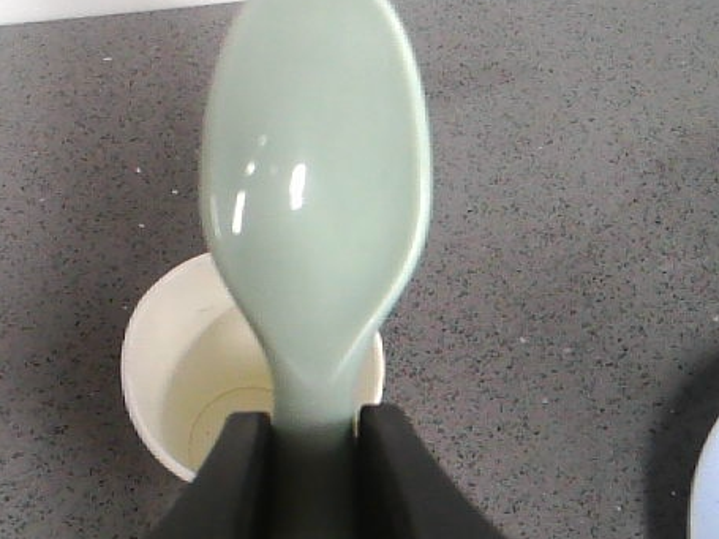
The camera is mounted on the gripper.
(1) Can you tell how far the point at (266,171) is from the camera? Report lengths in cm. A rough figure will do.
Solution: 11 centimetres
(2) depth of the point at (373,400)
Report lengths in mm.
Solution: 268 millimetres
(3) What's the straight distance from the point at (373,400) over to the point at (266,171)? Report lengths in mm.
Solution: 170 millimetres
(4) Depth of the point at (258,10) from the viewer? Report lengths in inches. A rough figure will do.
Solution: 4 inches
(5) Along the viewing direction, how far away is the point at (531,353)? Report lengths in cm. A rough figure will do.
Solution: 41 centimetres
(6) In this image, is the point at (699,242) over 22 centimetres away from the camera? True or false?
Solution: True
